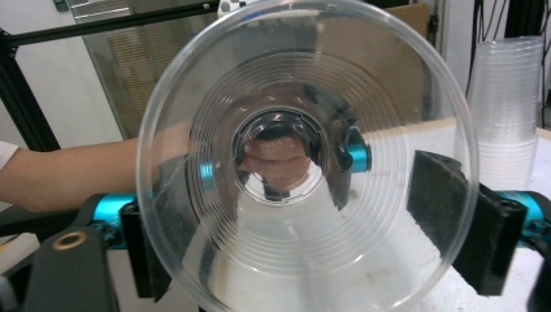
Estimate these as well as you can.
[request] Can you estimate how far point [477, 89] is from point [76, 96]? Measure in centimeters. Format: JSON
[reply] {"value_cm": 295.1}
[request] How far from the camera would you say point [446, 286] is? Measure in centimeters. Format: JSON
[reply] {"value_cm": 24.4}
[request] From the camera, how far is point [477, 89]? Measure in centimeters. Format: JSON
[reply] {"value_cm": 28.0}
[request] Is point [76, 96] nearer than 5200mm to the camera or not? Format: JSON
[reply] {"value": true}
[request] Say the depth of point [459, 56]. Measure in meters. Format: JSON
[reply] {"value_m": 1.955}
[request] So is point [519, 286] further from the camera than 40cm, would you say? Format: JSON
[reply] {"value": false}
